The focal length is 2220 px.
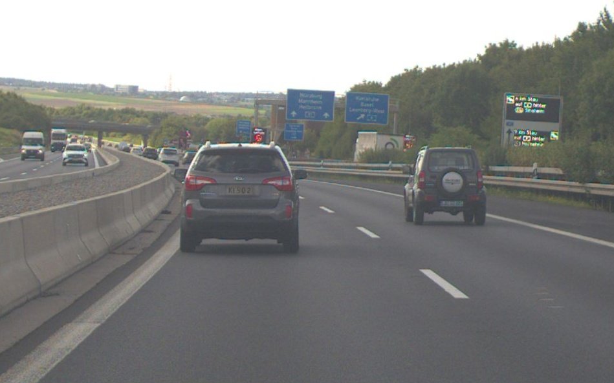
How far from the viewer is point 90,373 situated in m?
15.4

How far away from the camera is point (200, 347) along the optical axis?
17.5 meters

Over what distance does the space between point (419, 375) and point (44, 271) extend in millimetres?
8669

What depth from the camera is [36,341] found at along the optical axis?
1783 centimetres

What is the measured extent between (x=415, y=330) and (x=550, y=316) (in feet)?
7.45

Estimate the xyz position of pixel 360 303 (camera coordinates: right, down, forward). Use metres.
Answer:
(0.53, 1.13, 22.42)

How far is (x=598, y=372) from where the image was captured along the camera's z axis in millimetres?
15580

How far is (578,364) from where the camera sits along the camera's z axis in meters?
16.3

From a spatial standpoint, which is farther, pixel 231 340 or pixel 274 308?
pixel 274 308

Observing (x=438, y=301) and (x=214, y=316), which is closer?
(x=214, y=316)

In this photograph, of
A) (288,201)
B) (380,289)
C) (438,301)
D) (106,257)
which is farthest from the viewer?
(288,201)

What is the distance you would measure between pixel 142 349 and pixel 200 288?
25.9ft

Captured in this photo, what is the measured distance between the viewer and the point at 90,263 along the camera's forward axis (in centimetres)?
2787

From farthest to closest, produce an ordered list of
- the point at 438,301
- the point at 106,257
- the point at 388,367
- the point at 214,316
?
the point at 106,257 → the point at 438,301 → the point at 214,316 → the point at 388,367

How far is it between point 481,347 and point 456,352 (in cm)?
65

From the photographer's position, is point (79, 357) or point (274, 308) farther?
point (274, 308)

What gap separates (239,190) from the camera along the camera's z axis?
1265 inches

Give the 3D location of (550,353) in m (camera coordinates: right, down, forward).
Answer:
(1.84, 1.22, 16.78)

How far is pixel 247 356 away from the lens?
660 inches

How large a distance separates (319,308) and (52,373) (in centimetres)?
681

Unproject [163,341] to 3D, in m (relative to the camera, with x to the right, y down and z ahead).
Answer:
(-1.18, 1.23, 18.21)

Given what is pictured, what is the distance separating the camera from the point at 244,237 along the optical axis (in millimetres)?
33009

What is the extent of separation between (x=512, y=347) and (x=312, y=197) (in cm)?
1511
